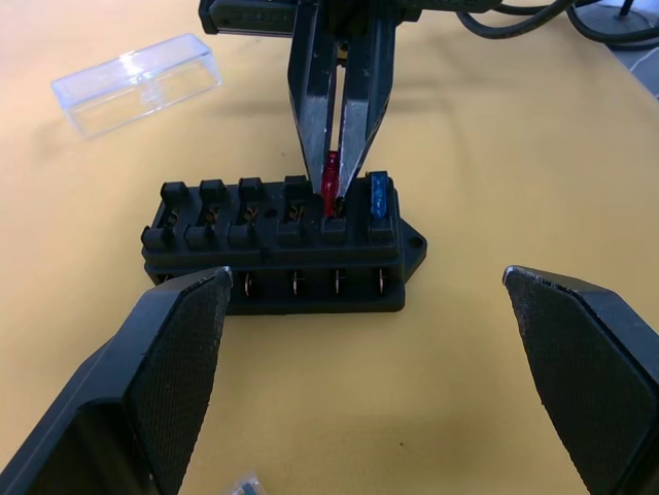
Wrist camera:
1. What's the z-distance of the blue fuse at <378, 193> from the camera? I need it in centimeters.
13 cm.
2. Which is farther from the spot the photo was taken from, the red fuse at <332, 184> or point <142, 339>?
The red fuse at <332, 184>.
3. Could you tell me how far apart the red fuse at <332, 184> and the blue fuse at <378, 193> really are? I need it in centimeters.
2 cm.
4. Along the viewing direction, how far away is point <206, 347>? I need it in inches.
3 in.
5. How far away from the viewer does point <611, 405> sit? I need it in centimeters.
6 cm.
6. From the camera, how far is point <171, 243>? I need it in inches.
6 in.
